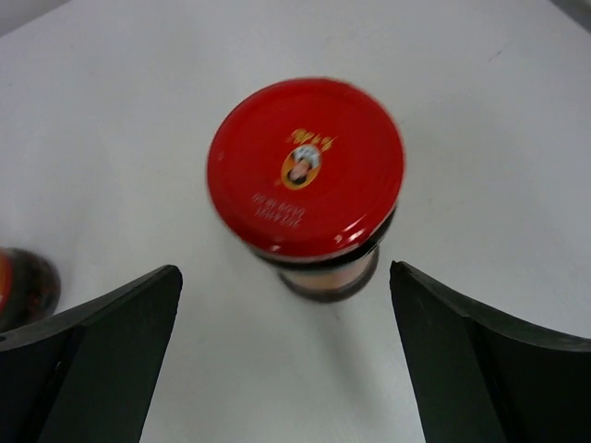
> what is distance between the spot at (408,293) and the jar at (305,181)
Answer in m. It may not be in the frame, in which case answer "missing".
0.053
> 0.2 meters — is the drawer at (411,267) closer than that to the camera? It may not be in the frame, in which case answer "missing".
missing
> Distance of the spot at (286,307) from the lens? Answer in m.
0.235
